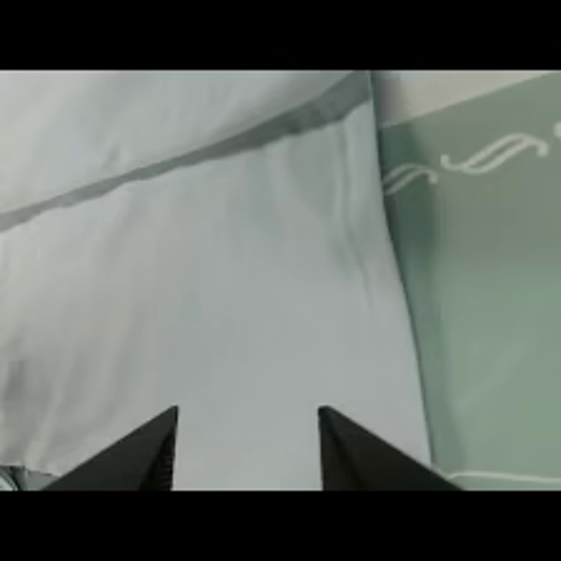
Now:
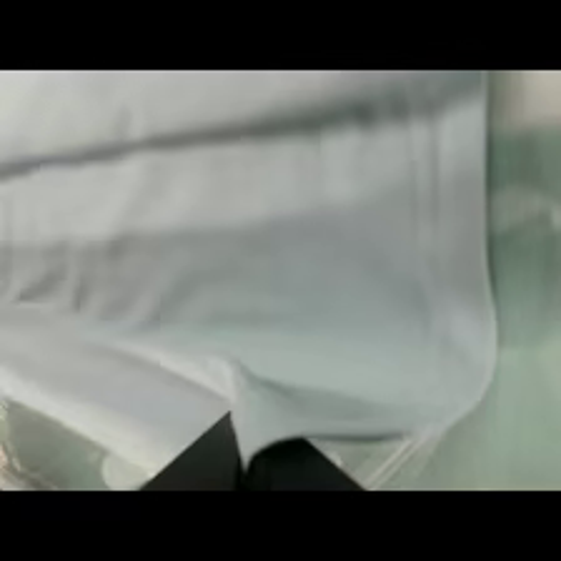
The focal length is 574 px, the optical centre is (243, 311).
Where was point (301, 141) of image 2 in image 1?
[259, 143]
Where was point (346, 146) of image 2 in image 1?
[294, 142]
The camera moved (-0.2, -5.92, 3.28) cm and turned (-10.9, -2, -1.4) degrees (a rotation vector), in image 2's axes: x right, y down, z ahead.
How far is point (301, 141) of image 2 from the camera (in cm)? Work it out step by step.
In image 1: (259, 143)
Lens distortion: small
With the camera's turn undone = (259, 143) rotated by (10.9, 2, 1.4) degrees = (287, 16)
Shift in y = 16 − 141 = -125 px
Pixels from centre = 16 − 311 = -295 px
Depth = (focal length × move down − pixels from centre × move ahead) ÷ shift = (574 × (-5.92) − (-295) × 3.28) ÷ (-125) = (-3398.08 − (-967.6)) ÷ (-125) = -2430.48 ÷ (-125) = 19.4 cm
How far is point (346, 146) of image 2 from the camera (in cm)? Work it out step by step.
In image 1: (294, 142)
Lens distortion: small
With the camera's turn undone = (294, 142) rotated by (10.9, 2, 1.4) degrees = (325, 15)
Shift in y = 15 − 146 = -131 px
Pixels from centre = 15 − 311 = -296 px
Depth = (focal length × move down − pixels from centre × move ahead) ÷ shift = (574 × (-5.92) − (-296) × 3.28) ÷ (-131) = (-3398.08 − (-970.88)) ÷ (-131) = -2427.2 ÷ (-131) = 18.5 cm
